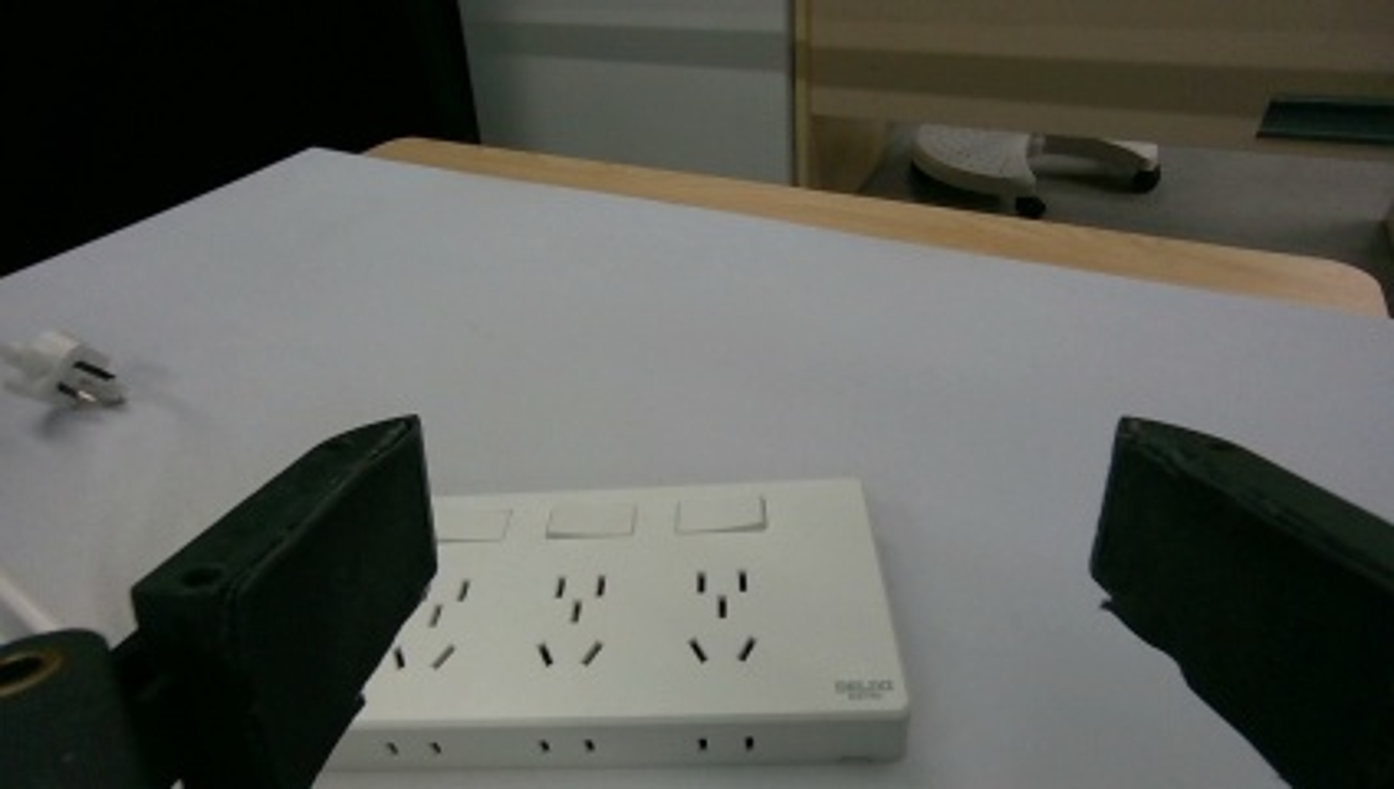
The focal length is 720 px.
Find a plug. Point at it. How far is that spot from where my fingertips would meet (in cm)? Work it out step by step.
Where the fingertips would meet: pixel (752, 435), depth: about 11.2 cm
Plug: pixel (57, 373), depth: about 34.2 cm
Forward = object depth - fingertip depth = 34.2 - 11.2 = 23.0 cm
Right of the fingertips: about -31.6 cm
Down from the fingertips: about -1.7 cm
Total distance = sqrt(forward^2 + right^2 + down^2) = sqrt(23.0^2 + (-31.6)^2 + (-1.7)^2) = 39.1 cm
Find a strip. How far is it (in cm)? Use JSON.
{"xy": [659, 642], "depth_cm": 20.4}
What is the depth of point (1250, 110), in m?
1.131
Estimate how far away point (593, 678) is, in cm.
19.7
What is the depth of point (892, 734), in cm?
18.7
